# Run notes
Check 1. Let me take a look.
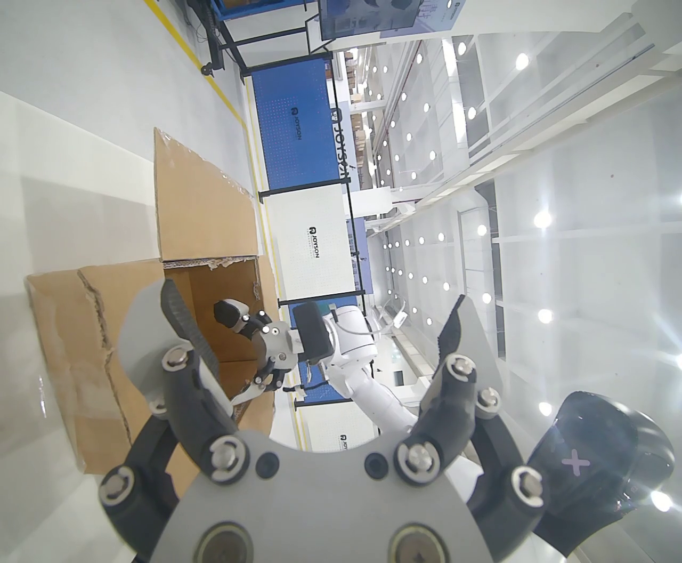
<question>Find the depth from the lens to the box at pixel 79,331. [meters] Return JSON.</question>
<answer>{"answer_m": 0.24}</answer>
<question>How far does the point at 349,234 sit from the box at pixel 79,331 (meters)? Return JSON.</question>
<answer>{"answer_m": 3.10}</answer>
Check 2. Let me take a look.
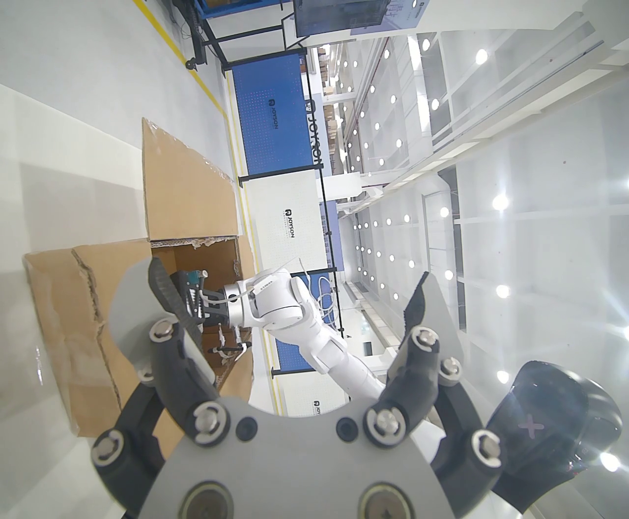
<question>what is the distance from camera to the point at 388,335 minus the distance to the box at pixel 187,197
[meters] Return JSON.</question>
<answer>{"answer_m": 6.25}</answer>
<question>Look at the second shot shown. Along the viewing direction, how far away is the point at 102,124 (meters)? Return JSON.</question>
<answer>{"answer_m": 1.09}</answer>
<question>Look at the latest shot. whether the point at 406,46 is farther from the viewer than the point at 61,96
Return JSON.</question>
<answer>{"answer": true}</answer>
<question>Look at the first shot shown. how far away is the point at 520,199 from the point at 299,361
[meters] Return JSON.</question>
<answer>{"answer_m": 5.36}</answer>
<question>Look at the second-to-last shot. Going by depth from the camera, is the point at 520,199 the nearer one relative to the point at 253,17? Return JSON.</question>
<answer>{"answer": false}</answer>
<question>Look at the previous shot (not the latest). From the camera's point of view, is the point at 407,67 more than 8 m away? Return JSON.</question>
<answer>{"answer": false}</answer>
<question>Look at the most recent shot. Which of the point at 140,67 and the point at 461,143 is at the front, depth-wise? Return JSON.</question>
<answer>{"answer": "point at 140,67"}</answer>
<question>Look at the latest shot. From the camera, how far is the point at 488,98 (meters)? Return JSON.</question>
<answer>{"answer_m": 3.56}</answer>
